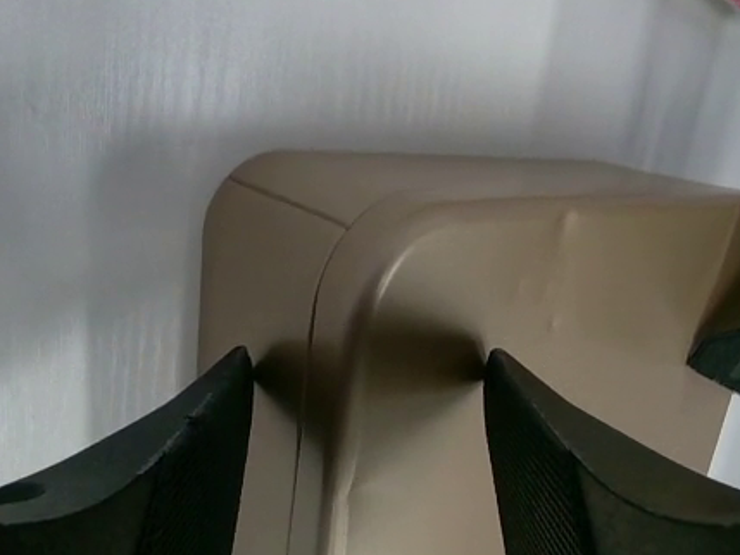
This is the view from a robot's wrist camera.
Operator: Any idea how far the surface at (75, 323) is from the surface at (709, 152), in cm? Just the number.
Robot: 28.0
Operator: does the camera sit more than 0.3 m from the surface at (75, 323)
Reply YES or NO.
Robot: NO
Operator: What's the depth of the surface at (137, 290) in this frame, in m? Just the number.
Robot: 0.163
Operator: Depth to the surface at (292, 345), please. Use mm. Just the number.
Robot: 137
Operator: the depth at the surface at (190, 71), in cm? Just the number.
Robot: 15.6
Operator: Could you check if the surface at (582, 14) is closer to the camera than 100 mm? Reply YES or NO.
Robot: NO
